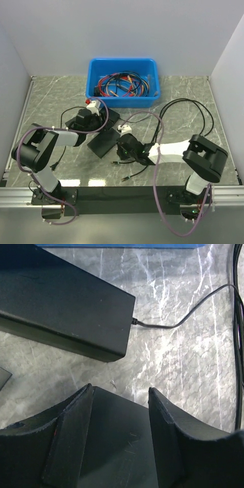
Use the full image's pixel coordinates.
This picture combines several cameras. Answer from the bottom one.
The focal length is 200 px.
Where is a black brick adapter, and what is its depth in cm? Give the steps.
Pixel: (52, 310)
Opposite edges: (39, 342), (64, 260)
Apparent span = sqrt((64 - 39)**2 + (342 - 260)**2) = 86 px
True span ~ 6.4 cm
Distance from the camera = focal length * true span / apparent span = 200 * 6.4 / 86 = 14.9 cm
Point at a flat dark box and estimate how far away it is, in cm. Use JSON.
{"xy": [113, 447], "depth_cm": 16.3}
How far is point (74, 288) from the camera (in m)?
0.146
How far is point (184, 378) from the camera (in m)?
0.247
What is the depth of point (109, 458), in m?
0.160
